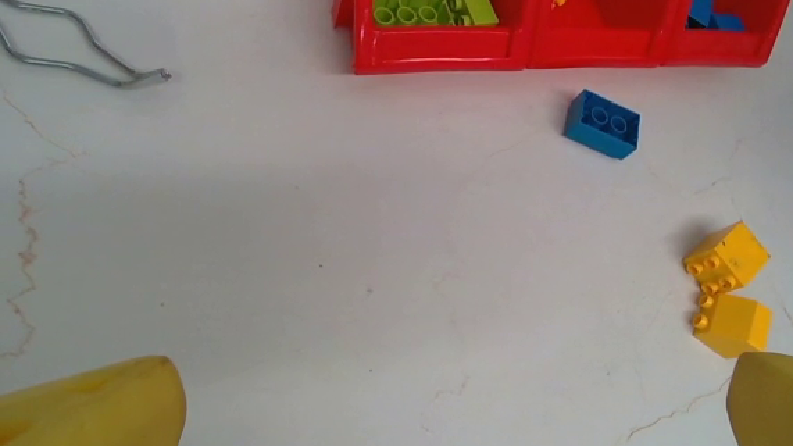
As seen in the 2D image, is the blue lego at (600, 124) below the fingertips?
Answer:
no
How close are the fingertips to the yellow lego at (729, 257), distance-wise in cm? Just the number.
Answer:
33.0
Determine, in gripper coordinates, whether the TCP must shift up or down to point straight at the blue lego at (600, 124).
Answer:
down
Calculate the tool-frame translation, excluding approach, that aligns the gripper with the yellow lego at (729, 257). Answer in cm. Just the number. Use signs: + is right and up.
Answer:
18.7, -13.2
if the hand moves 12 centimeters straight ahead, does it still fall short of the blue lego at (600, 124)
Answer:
yes
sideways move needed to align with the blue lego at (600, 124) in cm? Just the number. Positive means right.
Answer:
10.6
